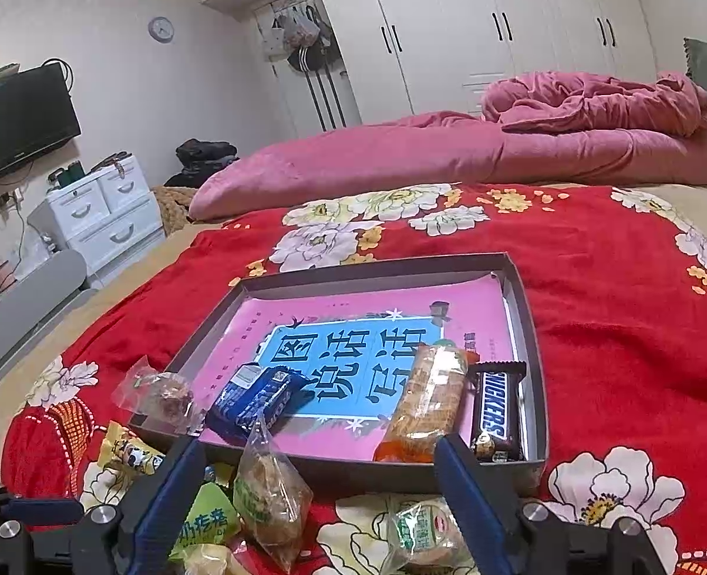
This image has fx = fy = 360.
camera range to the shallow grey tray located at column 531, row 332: 235 mm.
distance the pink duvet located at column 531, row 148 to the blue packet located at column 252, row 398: 658 mm.
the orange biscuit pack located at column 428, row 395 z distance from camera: 211 mm.
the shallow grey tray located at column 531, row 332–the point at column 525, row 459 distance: 94 mm.
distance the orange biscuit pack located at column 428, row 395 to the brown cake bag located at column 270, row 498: 112 mm.
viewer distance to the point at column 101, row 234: 1306 mm.
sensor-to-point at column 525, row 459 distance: 174 mm.
